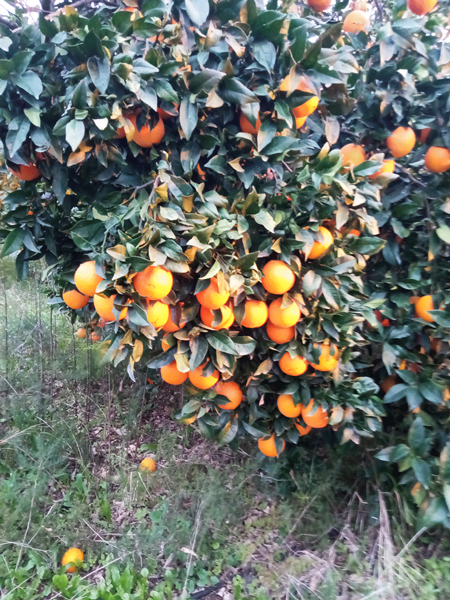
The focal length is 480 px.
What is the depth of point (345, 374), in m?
1.292
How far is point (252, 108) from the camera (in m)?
1.000
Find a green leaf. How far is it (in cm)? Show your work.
Position in the image: (188, 116)
Opposite edges: (187, 96), (188, 139)
Apparent span = √((188 − 187)² + (139 − 96)²) = 43 px
Real span ≈ 9.0 cm
Distance from the camera = focal length × real span ÷ apparent span = 480 × 9.0 ÷ 43 = 100.5 cm
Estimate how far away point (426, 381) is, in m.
1.354
